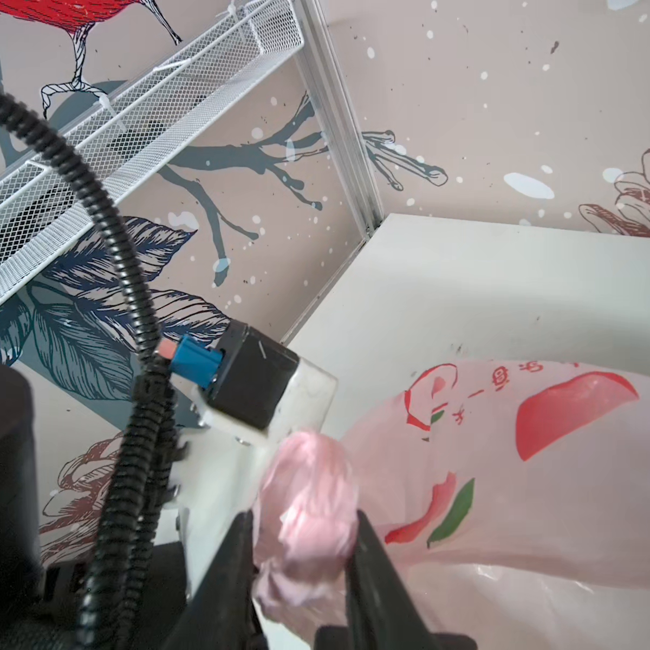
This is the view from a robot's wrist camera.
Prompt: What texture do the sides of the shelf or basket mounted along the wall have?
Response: A fine wire mesh

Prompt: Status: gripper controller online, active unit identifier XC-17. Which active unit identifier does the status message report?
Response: XC-17

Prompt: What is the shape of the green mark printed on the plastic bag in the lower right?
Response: A pointed leaf shape

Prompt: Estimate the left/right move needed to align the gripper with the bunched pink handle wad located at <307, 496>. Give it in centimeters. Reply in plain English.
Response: It's 0.3 cm right.

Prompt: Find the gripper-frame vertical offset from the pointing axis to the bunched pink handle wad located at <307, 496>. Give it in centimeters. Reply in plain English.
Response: Estimate: 1.4 cm up.

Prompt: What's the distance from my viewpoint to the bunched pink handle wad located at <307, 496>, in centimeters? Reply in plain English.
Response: Depth: 8.6 cm.

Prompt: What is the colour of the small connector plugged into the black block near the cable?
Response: The connector is blue.

